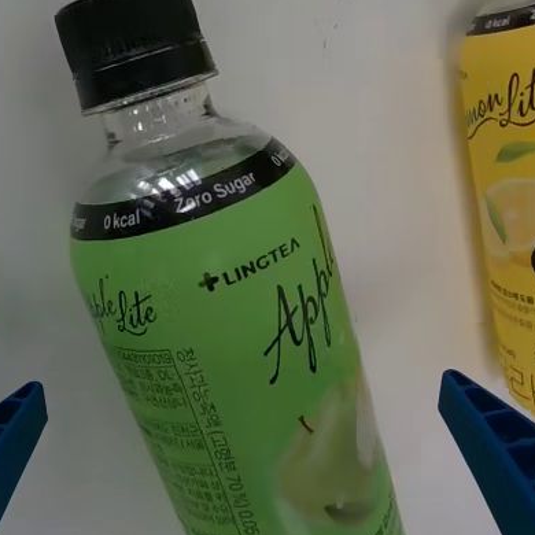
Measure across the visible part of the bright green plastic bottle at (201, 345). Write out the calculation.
Real span ≈ 5.7 cm
Opposite edges: (114, 369), (346, 307)
Span in the image = √((346 - 114)² + (369 - 307)²) = 240 px
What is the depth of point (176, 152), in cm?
11.3
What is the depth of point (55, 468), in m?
0.160
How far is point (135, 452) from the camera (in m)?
0.172
